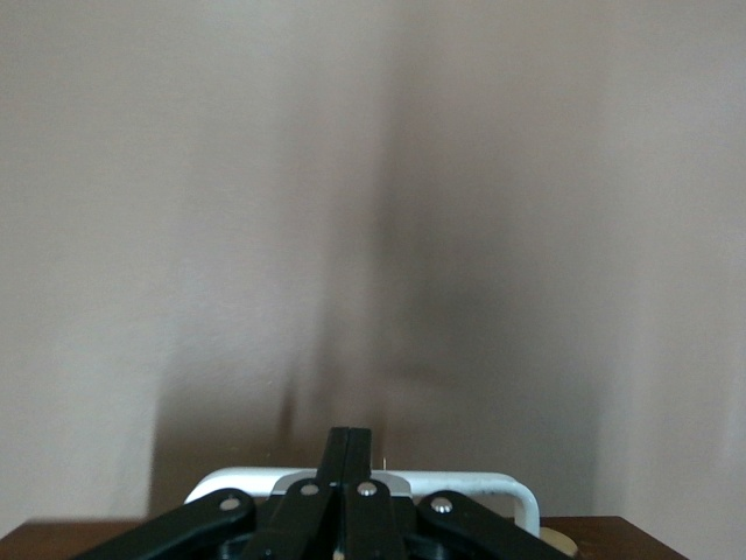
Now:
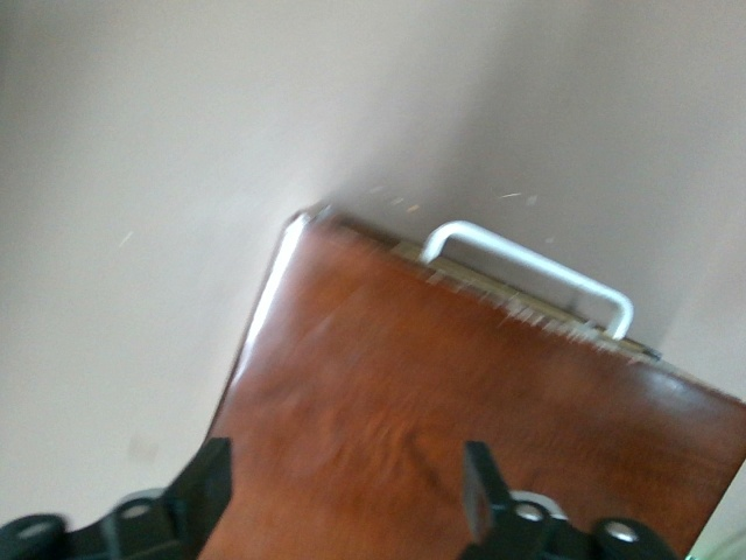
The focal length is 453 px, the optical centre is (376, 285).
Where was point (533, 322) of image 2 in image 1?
out of view
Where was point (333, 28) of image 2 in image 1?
[58, 351]
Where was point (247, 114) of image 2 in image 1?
out of view
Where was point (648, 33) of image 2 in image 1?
[453, 228]
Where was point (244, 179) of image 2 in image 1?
out of view
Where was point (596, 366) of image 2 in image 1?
out of view
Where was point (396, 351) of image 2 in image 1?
out of view
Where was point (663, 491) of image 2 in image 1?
out of view
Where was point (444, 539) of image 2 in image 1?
out of view
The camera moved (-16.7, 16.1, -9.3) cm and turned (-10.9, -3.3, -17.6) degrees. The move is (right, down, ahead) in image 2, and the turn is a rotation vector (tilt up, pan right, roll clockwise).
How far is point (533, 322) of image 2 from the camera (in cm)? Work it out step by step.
Same point in image 1: out of view, so can't triangulate
Depth by eye ≈ 27.7 cm
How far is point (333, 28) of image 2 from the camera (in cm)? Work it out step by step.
Same point in image 1: (58, 351)
Lens distortion: small
With the camera's turn undone = (58, 351) rotated by (10.9, 3.3, 17.6) degrees = (100, 172)
Disparity in x = 100 − 333 = -233 px
Pixels from centre = 100 − 376 = -276 px
Depth = (focal length × move right − pixels from centre × move ahead) / disparity = (453 × (-16.7) − (-276) × (-9.3)) / (-233) = (-7565.1 − 2566.8) / (-233) = -10131.9 / (-233) = 43.5 cm
